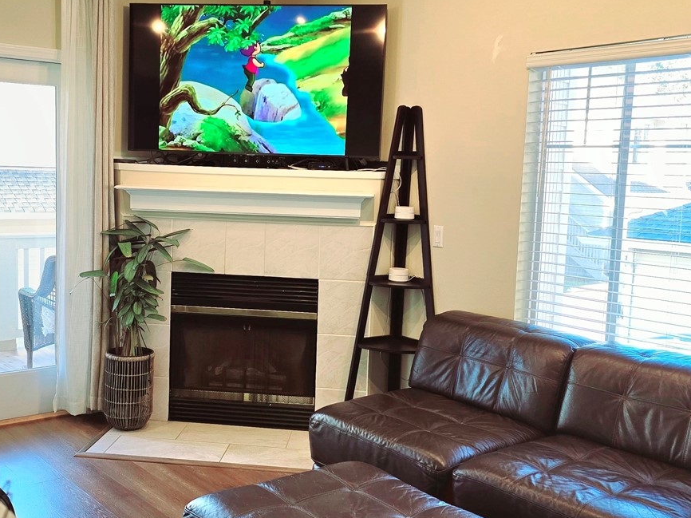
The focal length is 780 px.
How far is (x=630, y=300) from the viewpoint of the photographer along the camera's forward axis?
3.66 metres

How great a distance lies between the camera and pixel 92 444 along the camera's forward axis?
4.12 meters

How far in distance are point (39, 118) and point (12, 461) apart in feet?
6.26

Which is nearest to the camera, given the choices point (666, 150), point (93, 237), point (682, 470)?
point (682, 470)

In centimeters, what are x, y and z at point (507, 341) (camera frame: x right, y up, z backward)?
(72, -37, -362)

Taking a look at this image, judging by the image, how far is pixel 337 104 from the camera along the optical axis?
4.53 metres

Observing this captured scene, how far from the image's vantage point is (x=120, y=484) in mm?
3632

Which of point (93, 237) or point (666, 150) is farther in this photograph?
point (93, 237)

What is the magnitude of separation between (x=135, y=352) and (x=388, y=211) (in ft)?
5.53

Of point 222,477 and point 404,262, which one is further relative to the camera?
point 404,262

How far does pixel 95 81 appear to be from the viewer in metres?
4.40

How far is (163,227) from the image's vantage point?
457 cm

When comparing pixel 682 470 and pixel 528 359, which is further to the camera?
pixel 528 359

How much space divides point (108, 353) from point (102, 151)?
118 centimetres

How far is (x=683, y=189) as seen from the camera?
11.4ft

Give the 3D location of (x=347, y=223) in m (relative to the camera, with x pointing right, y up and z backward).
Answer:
(0.00, 0.20, -4.52)

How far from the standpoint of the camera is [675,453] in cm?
299

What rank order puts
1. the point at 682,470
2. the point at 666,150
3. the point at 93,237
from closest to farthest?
1. the point at 682,470
2. the point at 666,150
3. the point at 93,237

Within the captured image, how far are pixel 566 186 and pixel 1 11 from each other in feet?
10.2

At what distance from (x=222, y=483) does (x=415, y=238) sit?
1715 mm

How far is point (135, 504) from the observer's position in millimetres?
3416

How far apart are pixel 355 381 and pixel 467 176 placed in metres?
1.28

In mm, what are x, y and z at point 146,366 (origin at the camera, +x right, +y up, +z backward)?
(-1155, -624, -4425)
